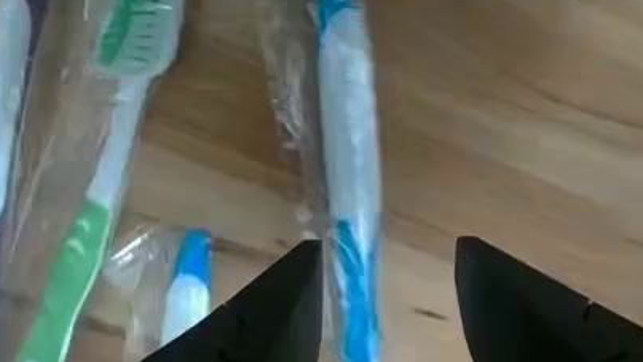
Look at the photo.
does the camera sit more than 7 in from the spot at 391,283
Nope.

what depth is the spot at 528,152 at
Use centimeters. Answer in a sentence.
Looking through the camera, the spot at 528,152 is about 13 cm away.

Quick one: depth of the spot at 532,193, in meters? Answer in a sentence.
From where the picture was taken, the spot at 532,193 is about 0.14 m away.

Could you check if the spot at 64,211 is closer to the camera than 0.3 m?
Yep.

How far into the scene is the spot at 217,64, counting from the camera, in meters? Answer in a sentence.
The spot at 217,64 sits 0.12 m from the camera.

